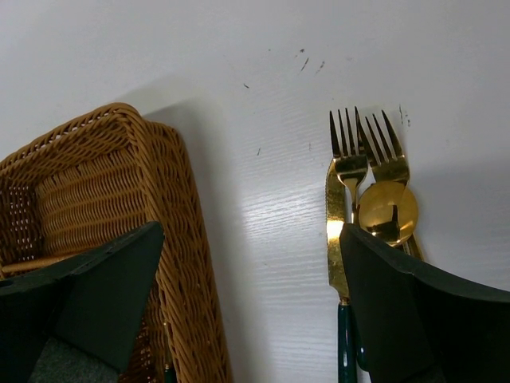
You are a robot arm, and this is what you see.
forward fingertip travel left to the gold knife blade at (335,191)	7.2 cm
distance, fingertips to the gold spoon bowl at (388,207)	11.8 cm
